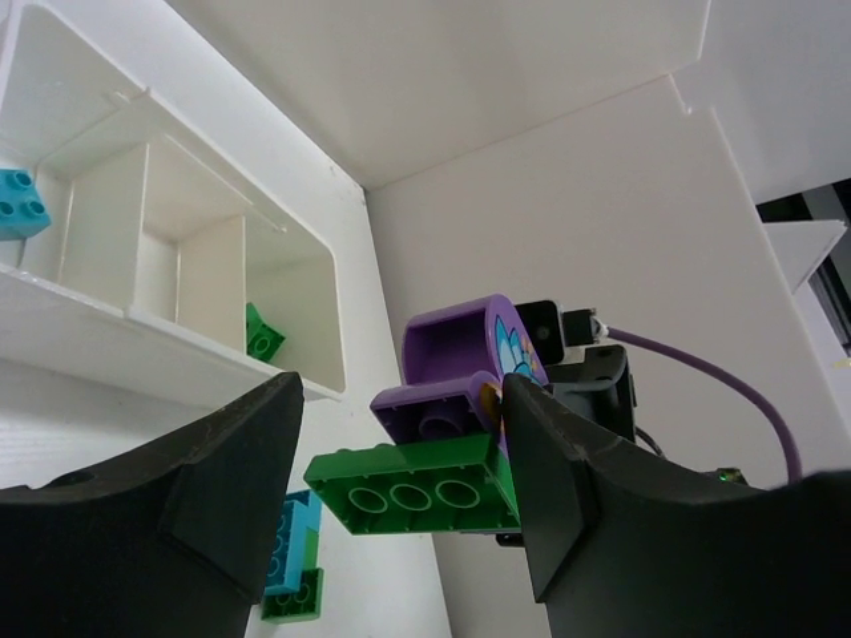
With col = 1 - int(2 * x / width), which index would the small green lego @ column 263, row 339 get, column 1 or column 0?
Column 1
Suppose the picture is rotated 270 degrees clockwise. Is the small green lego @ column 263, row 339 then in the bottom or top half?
Bottom
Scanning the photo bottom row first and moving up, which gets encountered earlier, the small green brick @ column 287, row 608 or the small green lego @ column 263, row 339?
The small green brick
